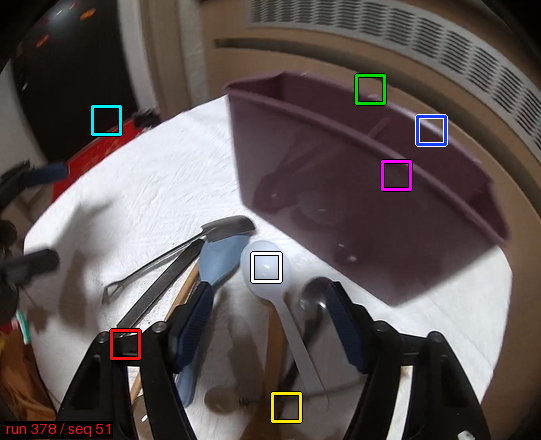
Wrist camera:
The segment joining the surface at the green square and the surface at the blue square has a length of 18.0 cm.
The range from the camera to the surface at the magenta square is 7.5 cm.
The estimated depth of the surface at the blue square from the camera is 10.2 cm.
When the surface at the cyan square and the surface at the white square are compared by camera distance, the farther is the surface at the cyan square.
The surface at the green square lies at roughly 22.3 cm from the camera.
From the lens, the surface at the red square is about 6.5 cm away.
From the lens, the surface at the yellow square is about 10.6 cm away.
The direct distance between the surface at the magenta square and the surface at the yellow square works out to 15.6 cm.
